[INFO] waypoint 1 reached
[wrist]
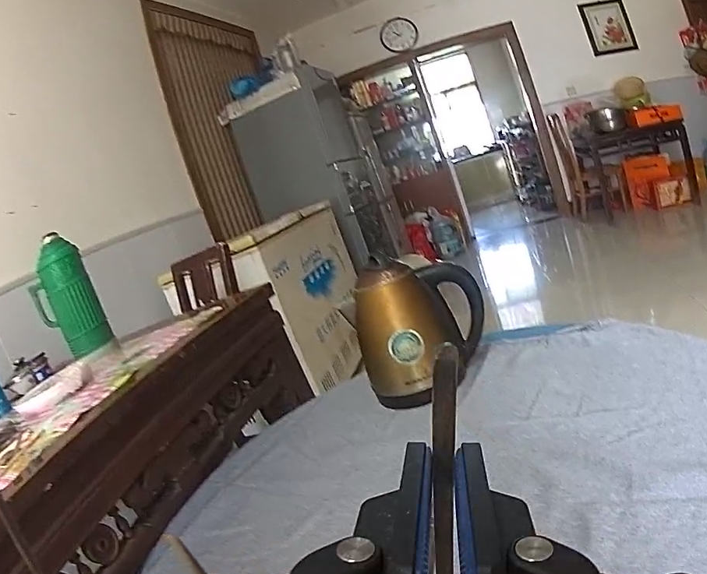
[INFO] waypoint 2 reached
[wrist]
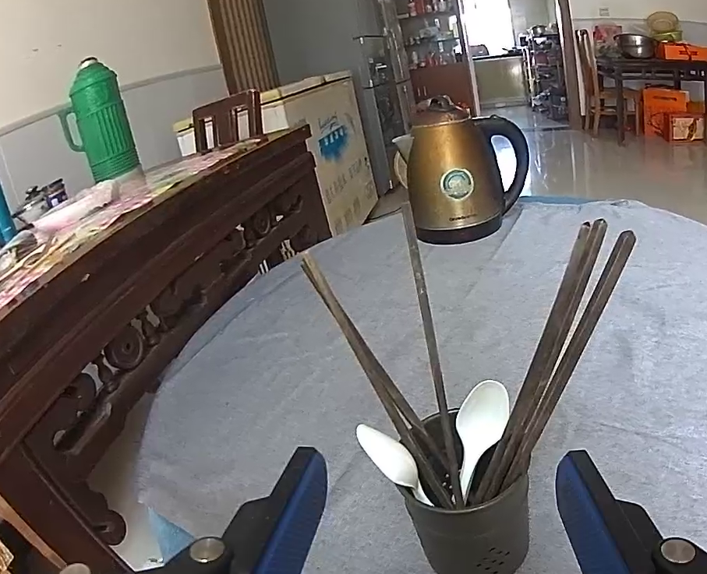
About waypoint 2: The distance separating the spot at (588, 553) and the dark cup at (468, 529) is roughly 0.17 m.
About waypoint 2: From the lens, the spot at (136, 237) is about 0.61 m away.
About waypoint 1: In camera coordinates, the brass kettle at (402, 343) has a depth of 0.70 m.
